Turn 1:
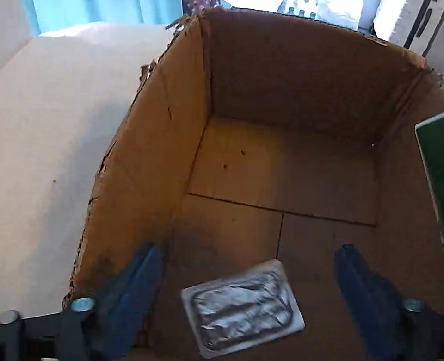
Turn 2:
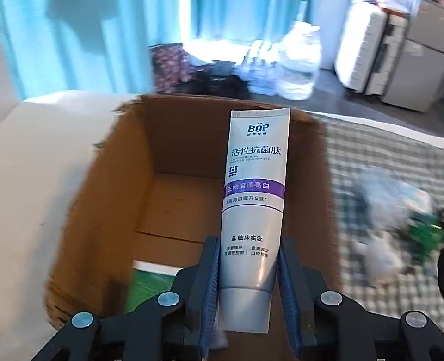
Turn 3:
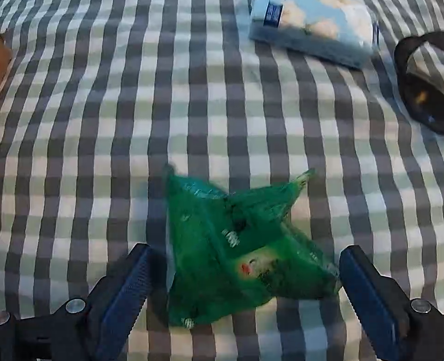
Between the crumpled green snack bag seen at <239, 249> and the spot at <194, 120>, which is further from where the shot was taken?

spot at <194, 120>

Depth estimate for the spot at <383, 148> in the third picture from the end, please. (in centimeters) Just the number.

29.3

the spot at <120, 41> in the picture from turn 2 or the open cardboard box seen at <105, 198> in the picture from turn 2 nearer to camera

open cardboard box seen at <105, 198> in the picture from turn 2

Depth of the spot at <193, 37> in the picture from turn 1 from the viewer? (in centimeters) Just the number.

21.8

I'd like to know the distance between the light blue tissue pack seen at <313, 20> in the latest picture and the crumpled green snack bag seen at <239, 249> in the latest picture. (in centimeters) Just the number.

12.5

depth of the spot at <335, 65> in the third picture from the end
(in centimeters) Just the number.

22.8

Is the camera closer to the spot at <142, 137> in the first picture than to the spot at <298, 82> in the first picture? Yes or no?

Yes.

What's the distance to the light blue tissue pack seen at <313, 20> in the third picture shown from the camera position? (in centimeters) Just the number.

13.2

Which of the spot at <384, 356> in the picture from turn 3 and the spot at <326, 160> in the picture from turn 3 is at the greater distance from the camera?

spot at <326, 160> in the picture from turn 3

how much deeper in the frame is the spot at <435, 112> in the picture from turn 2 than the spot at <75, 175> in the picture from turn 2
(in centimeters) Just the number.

124.9

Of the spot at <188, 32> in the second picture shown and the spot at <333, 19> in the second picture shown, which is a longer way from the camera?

spot at <188, 32> in the second picture shown

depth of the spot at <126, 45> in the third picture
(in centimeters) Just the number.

14.7

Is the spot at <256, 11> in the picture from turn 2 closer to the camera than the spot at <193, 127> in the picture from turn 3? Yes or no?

No.

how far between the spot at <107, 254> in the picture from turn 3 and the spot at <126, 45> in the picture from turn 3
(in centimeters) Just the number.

11.6

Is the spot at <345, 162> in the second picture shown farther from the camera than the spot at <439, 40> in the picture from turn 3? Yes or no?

Yes.

